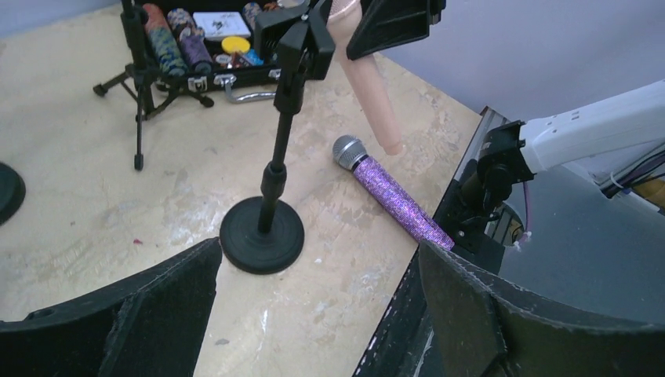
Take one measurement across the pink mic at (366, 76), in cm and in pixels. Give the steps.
Real span ≈ 3.2 cm
Opposite edges: (349, 82), (379, 72)
Span in the image = sqrt((379 - 349)^2 + (82 - 72)^2) = 32 px
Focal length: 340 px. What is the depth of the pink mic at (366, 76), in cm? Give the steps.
Distance = focal length * real span / span in the image = 340 * 3.2 / 32 = 34.0 cm
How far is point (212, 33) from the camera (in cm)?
61.7
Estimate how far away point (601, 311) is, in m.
0.523
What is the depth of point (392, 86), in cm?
72.3
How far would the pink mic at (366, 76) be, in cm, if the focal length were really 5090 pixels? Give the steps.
Distance = focal length * real span / span in the image = 5090 * 3.2 / 32 = 509.0 cm
